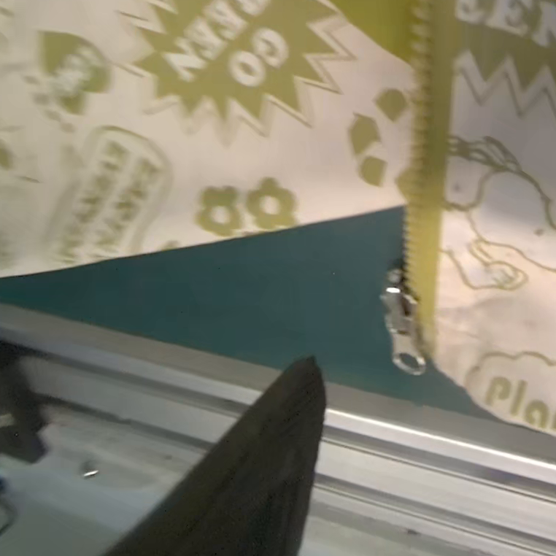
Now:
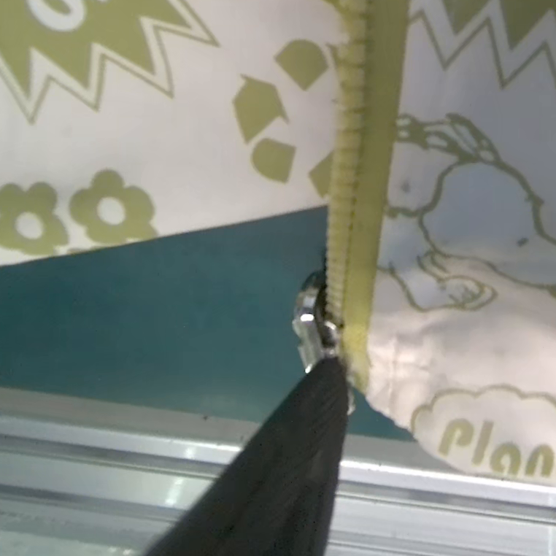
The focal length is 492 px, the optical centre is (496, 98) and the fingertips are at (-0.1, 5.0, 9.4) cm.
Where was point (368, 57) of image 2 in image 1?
[429, 97]
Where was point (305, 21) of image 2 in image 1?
[393, 76]
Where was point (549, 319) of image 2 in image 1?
out of view
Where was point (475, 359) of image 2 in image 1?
[512, 329]
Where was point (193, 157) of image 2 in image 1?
[322, 169]
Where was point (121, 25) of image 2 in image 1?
[283, 81]
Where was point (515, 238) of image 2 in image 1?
[534, 228]
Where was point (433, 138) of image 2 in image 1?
[474, 153]
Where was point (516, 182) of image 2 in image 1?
[532, 186]
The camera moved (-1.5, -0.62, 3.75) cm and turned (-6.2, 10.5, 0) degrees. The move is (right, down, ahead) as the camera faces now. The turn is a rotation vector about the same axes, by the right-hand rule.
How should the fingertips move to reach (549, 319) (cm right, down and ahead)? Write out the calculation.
In image 1: out of view, so can't triangulate
Depth ≈ 9.3 cm
Right of the camera ≈ 1.0 cm
Down from the camera ≈ 3.9 cm
From the fingertips = (right, down, depth) - fingertips = (1.0, 3.9, 9.3) - (-0.1, 5.0, 9.4) = (1.1, -1.1, -0.1) cm
Would the fingertips close on that exact spot? maybe
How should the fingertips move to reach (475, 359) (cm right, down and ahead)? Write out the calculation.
In image 1: (512, 329)
Lens distortion: small
Corrected for the turn = (512, 329) rotated by (6.2, -10.5, 0) degrees = (422, 269)
Shift in y = 269 - 359 = -90 px
Pixels from centre = 269 - 98 = 171 px
Depth = (focal length · move down - pixels from centre · move ahead) / shift = (492 · (-0.62) - 171 · 3.75) / (-90) = (-305.04 - 641.25) / (-90) = -946.29 / (-90) = 10.5 cm
Right of the camera ≈ -0.4 cm
Down from the camera ≈ 5.2 cm
From the fingertips = (right, down, depth) - fingertips = (-0.4, 5.2, 10.5) - (-0.1, 5.0, 9.4) = (-0.3, 0.2, 1.1) cm
Would the fingertips close on that exact spot? maybe
